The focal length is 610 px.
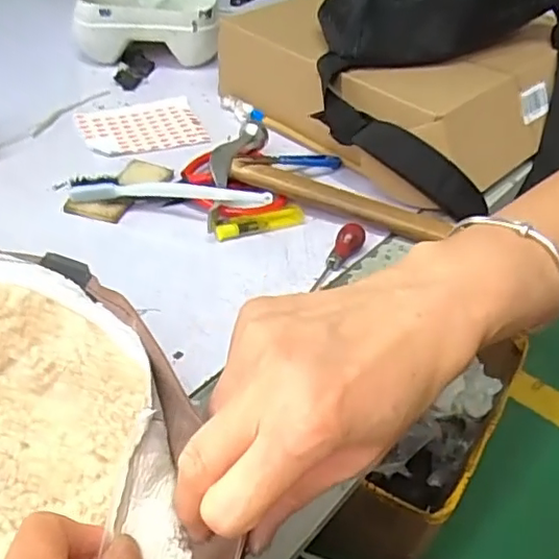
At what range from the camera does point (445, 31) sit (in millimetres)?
666

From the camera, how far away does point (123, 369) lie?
27.4 cm

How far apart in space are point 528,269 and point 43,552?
0.706 ft

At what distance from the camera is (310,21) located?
641 millimetres

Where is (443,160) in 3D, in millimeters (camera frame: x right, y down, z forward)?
(139, -100, 531)

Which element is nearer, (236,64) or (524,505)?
(236,64)

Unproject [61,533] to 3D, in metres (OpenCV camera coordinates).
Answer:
(-0.078, 0.090, 0.206)

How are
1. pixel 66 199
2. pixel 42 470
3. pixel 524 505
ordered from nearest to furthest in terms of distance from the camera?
pixel 42 470
pixel 66 199
pixel 524 505

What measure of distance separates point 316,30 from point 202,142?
0.161m

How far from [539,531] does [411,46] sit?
1167mm

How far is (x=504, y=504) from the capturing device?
1332 millimetres

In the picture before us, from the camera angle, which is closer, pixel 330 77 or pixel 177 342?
pixel 177 342

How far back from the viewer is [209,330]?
16.51 inches

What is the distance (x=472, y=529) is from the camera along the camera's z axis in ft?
4.373

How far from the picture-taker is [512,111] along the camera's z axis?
606mm

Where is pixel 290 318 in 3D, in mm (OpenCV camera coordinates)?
(4, 15, 228)

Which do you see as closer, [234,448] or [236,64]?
[234,448]

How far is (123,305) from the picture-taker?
27.6 centimetres

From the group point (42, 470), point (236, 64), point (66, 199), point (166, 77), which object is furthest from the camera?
point (166, 77)

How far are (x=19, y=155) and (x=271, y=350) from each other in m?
0.440

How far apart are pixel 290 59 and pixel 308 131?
6.8 centimetres

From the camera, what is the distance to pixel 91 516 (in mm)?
273

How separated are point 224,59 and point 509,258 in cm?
46.5
